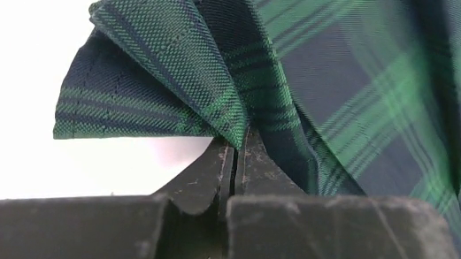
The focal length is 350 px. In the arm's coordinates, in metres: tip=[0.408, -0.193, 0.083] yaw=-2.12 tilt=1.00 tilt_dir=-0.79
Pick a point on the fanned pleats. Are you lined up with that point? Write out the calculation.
Fanned pleats: pixel (172, 47)
Going straight down, the gripper lands at: (207, 129)
Offset right in the image ~ -0.032 m
Offset up in the image ~ 0.028 m
Image right, in the arm's axes = (cos(yaw), sin(yaw)) = (cos(-2.12), sin(-2.12)) = (-0.522, -0.853)
Image up, in the arm's axes = (-sin(yaw), cos(yaw)) = (0.853, -0.522)
Move = offset right * image right + offset up * image up = -0.032 * (-0.522, -0.853) + 0.028 * (0.853, -0.522) = (0.041, 0.013) m
New position = tip + move = (0.408, -0.193) + (0.041, 0.013) = (0.449, -0.180) m
Distance to move = sqrt(0.041**2 + 0.013**2) = 0.043 m
Lined up (within 0.02 m)? 0.043 >= 0.02, so no
